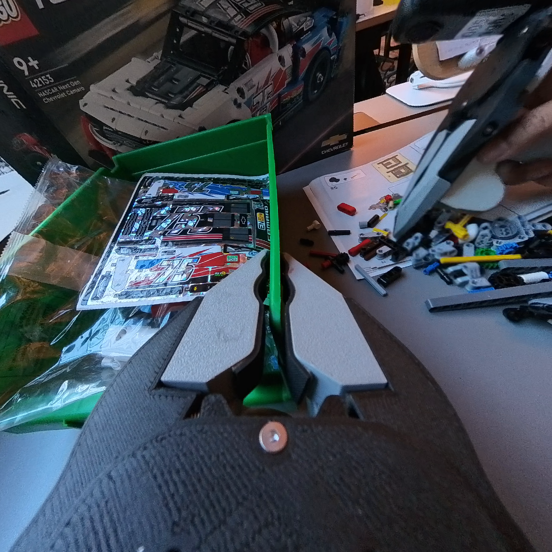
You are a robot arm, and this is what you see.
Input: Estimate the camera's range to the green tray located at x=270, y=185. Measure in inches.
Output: 6.7 inches
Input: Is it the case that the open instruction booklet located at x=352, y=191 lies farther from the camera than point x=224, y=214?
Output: yes
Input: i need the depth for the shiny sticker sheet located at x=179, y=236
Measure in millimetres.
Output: 224 millimetres
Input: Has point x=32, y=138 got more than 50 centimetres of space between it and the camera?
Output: no
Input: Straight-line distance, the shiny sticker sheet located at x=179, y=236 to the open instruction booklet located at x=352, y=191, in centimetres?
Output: 22.8 centimetres
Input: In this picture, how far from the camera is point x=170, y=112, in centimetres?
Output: 29.8 centimetres
